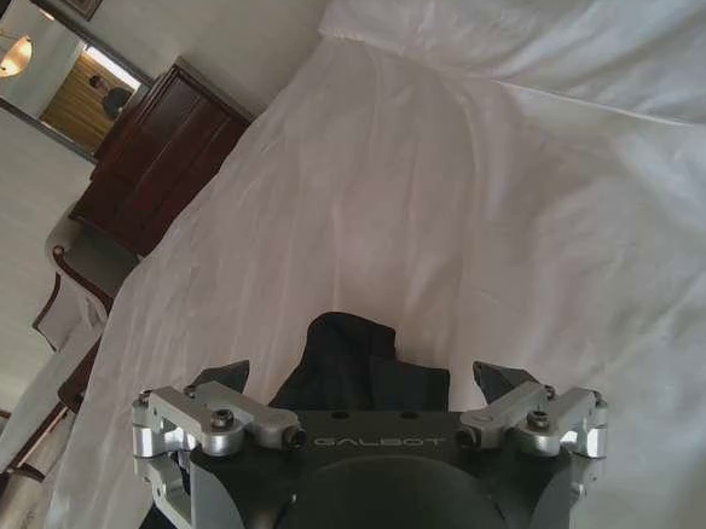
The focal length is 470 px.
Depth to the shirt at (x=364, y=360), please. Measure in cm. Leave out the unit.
46
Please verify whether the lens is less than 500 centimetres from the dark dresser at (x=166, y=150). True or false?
true
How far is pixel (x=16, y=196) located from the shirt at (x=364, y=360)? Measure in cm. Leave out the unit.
358
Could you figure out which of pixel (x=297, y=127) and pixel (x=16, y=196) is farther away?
pixel (x=16, y=196)
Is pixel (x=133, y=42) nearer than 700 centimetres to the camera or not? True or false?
true
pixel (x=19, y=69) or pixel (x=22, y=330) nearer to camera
pixel (x=19, y=69)
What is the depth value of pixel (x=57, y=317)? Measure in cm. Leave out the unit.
349
